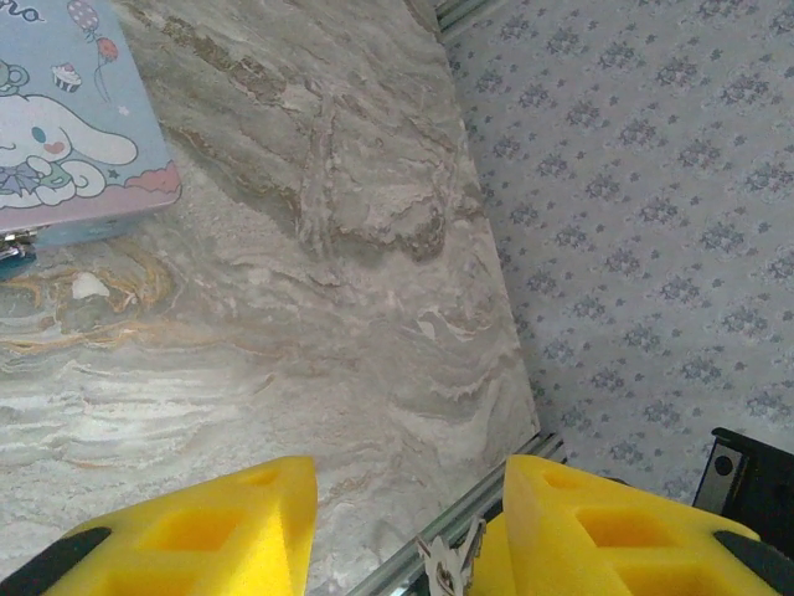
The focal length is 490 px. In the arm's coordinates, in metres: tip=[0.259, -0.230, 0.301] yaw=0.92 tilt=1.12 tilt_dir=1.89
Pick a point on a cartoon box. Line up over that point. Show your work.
Cartoon box: at (62, 124)
Where the gripper would land: (18, 489)
Offset right in the image ≈ -0.043 m (measured in the arm's xy plane; from this camera angle, the point appears right of the landing spot)
Offset up in the image ≈ 0.178 m
Image right, in the arm's axes = (cos(yaw), sin(yaw)) = (cos(0.92), sin(0.92)) = (0.606, 0.796)
Image up, in the arm's axes = (-sin(yaw), cos(yaw)) = (-0.796, 0.606)
Move = offset right × image right + offset up × image up = -0.043 × (0.606, 0.796) + 0.178 × (-0.796, 0.606) = (-0.168, 0.074) m
Goal = tip + move = (0.259, -0.230) + (-0.168, 0.074) = (0.091, -0.156) m
Distance to move = √((-0.168)² + 0.074²) = 0.184 m
Already lined up (within 0.02 m)? 0.184 ≥ 0.02, so no
